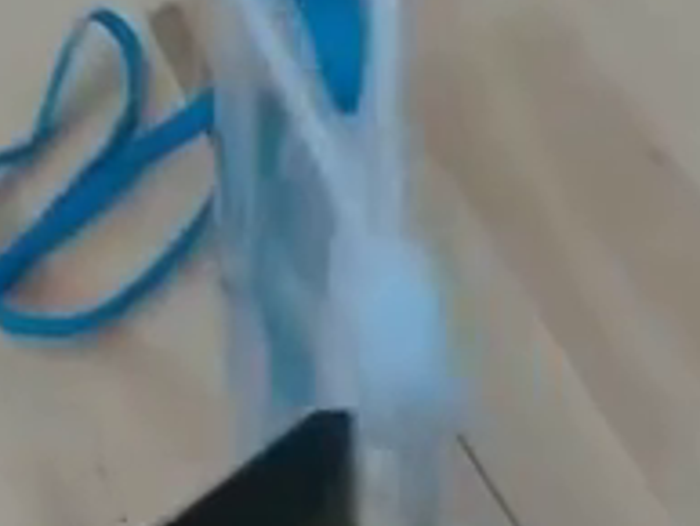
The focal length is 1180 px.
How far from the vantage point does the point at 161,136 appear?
0.285 meters

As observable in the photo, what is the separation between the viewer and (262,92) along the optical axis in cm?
28.5

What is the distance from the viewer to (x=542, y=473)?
218 mm

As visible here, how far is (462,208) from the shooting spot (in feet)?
0.832

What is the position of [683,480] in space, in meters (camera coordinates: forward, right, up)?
(0.211, 0.061, -0.040)

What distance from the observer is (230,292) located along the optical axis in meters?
0.257

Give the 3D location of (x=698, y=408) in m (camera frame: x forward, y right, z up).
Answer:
(0.217, 0.066, -0.027)

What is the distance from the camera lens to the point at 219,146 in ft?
0.916

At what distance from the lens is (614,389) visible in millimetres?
223

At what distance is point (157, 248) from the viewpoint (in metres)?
0.268

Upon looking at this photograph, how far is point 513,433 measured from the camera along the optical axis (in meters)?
0.224

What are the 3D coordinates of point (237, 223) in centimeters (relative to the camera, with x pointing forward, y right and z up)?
(26.6, -2.5, 0.9)
